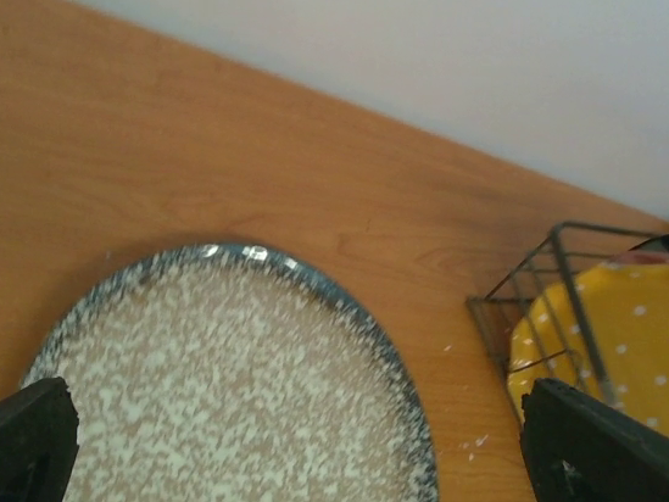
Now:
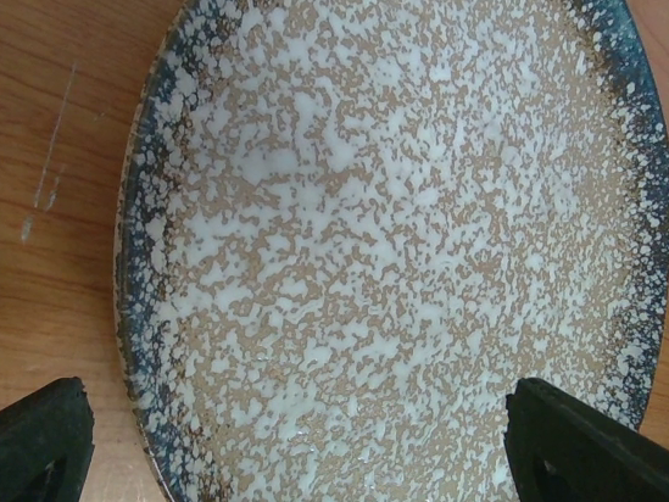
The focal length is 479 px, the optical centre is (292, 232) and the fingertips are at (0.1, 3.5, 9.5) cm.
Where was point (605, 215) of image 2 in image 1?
[358, 383]
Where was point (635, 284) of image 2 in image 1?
[402, 422]
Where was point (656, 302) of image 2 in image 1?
[422, 430]
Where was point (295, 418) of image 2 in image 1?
out of view
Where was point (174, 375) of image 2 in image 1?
out of view
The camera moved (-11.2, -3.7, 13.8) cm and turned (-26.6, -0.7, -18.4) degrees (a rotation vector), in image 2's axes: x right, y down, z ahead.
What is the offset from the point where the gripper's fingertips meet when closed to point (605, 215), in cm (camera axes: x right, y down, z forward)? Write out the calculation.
Same point in image 1: (358, 383)
Lens distortion: small
Corrected for the turn = (358, 383) rotated by (26.6, 0.7, 18.4) degrees = (347, 173)
Disparity in x = 347 - 605 = -258 px
Pixels from centre = 347 - 292 = 55 px
Depth = (focal length × move right - pixels from centre × move ahead) / disparity = (479 × (-11.2) - 55 × 13.8) / (-258) = (-5364.8 - 759) / (-258) = -6123.8 / (-258) = 23.7 cm
Right of the camera ≈ 15.7 cm
Down from the camera ≈ -0.9 cm
From the fingertips = (right, down, depth) - fingertips = (15.7, -0.9, 23.7) - (0.1, 3.5, 9.5) = (15.6, -4.4, 14.2) cm
If I closed now, would that point be between the fingertips? no
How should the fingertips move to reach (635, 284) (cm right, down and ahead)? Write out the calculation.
Same point in image 1: (402, 422)
Lens distortion: small
Corrected for the turn = (402, 422) rotated by (26.6, 0.7, 18.4) degrees = (373, 218)
Disparity in x = 373 - 635 = -262 px
Pixels from centre = 373 - 292 = 81 px
Depth = (focal length × move right - pixels from centre × move ahead) / disparity = (479 × (-11.2) - 81 × 13.8) / (-262) = (-5364.8 - 1117.8) / (-262) = -6482.6 / (-262) = 24.7 cm
Right of the camera ≈ 18.0 cm
Down from the camera ≈ 2.7 cm
From the fingertips = (right, down, depth) - fingertips = (18.0, 2.7, 24.7) - (0.1, 3.5, 9.5) = (17.9, -0.8, 15.2) cm
If I closed now, would that point be between the fingertips? no
